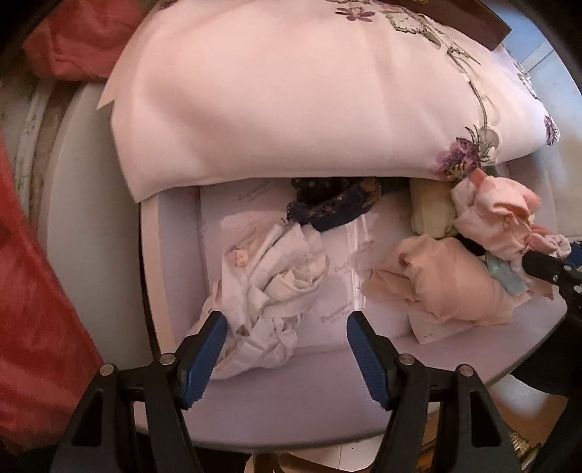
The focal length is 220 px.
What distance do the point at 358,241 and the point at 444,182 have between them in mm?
100

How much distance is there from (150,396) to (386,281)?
0.614 feet

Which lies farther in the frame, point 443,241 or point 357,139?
point 443,241

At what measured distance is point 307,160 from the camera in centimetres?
12.4

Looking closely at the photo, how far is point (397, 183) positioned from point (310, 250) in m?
0.114

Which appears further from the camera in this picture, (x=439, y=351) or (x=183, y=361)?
(x=439, y=351)

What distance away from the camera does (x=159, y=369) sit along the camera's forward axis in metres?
0.064

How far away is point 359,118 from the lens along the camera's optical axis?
10.6cm

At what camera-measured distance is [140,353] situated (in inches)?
8.09

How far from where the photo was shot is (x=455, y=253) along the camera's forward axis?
5.87 inches

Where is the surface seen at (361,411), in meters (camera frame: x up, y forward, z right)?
(-0.103, 0.110, 0.047)

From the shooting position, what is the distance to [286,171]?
13.5 centimetres

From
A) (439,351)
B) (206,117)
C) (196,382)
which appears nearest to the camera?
(196,382)

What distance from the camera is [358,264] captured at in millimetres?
206

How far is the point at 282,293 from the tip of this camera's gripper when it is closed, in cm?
2.7

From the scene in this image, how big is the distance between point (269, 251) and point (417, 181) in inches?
5.67

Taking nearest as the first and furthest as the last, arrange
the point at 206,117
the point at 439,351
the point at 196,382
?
the point at 196,382, the point at 206,117, the point at 439,351

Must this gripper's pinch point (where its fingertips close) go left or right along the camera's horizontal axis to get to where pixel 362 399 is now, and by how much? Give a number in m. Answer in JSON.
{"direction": "right", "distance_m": 0.052}

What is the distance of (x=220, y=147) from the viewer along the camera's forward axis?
118 mm

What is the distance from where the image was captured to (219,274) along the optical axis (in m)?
0.212

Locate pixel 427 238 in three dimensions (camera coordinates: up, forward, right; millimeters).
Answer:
(10, 156, 113)

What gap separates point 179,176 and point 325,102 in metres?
0.100

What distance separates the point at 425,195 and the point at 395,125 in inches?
3.41

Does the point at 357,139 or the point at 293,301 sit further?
the point at 293,301

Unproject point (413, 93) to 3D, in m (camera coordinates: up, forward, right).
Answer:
(0.095, 0.094, 0.076)

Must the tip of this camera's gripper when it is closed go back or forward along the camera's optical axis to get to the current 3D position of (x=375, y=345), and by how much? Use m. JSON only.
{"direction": "back", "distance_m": 0.051}

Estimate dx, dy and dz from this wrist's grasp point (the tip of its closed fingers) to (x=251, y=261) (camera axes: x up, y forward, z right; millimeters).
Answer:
(28, 20, -24)
